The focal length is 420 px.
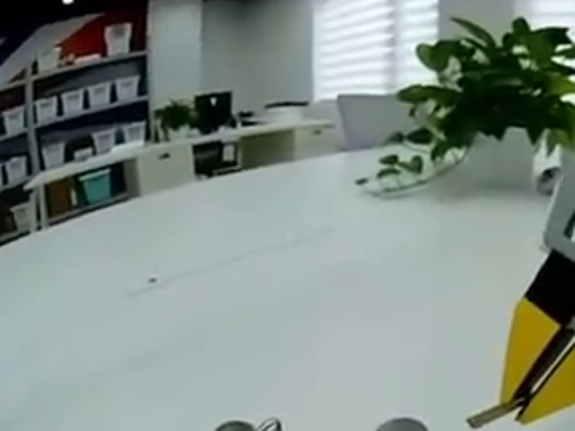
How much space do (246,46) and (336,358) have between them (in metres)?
5.717

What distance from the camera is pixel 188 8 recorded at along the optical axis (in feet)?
16.102

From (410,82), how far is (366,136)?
210.5 cm

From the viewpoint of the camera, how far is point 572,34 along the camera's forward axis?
1.967 meters

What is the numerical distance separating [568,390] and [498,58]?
0.792 metres

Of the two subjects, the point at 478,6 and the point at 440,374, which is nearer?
the point at 440,374

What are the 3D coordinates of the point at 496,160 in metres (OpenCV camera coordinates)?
(0.395, -0.121, 0.753)

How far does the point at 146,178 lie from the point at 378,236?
2.441m

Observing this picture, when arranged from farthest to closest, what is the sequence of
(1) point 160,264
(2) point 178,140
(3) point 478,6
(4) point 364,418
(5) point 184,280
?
(2) point 178,140, (3) point 478,6, (1) point 160,264, (5) point 184,280, (4) point 364,418

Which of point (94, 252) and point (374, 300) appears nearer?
point (374, 300)

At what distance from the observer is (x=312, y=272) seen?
1.470 ft

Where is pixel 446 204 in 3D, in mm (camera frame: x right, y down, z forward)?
(261, -24, 673)

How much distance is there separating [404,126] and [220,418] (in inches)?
53.63

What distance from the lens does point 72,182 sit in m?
4.286

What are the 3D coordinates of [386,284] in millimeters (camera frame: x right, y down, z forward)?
(96, 66, 399)

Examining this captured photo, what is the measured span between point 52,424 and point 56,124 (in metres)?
4.905

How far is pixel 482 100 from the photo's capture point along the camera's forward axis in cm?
72.4

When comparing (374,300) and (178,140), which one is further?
(178,140)

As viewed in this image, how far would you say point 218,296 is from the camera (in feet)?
1.378

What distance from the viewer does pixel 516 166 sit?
0.751 m

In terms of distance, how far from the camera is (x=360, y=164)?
1.116 meters

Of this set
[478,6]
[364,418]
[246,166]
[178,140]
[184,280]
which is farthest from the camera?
[246,166]

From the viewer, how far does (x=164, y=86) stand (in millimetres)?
4934
